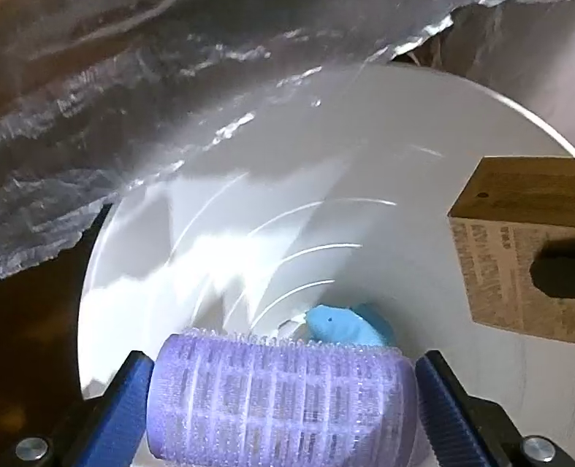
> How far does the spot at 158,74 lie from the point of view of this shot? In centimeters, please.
~8.6 centimeters
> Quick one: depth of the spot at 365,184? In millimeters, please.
~288 millimeters
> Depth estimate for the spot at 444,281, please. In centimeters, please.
~31.5 centimeters
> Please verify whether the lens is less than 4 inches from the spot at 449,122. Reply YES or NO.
NO
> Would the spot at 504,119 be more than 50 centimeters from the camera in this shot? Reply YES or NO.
NO
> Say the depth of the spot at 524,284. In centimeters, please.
~16.7 centimeters
